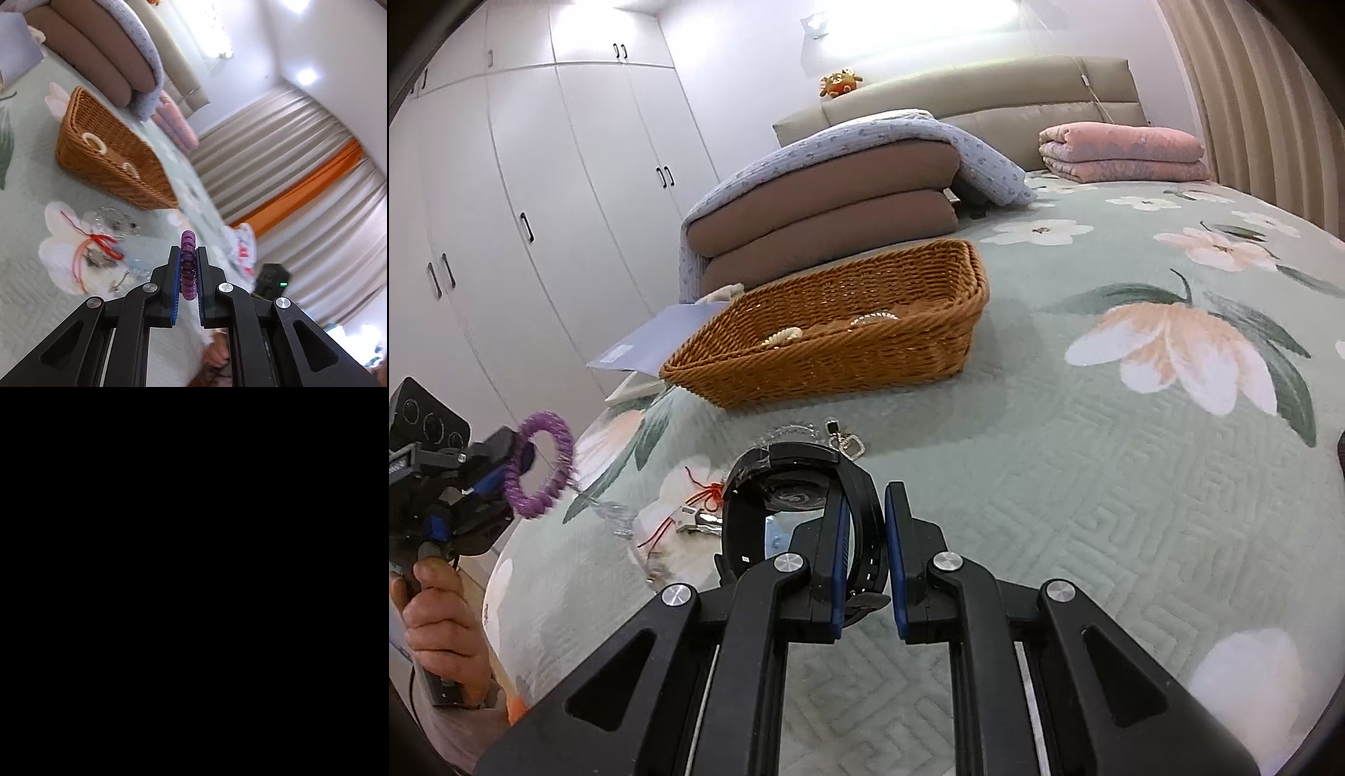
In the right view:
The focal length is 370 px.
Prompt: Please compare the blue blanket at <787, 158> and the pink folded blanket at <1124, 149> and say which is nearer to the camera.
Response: the blue blanket

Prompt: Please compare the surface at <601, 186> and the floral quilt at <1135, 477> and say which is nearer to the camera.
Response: the floral quilt at <1135, 477>

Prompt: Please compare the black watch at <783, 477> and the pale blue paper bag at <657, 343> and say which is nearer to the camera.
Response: the black watch

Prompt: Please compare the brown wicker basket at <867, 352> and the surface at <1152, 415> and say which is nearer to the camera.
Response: the surface at <1152, 415>

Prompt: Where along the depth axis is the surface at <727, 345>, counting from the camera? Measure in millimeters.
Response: around 387 millimeters

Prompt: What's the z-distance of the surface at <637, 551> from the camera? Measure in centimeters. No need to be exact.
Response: around 21 centimeters

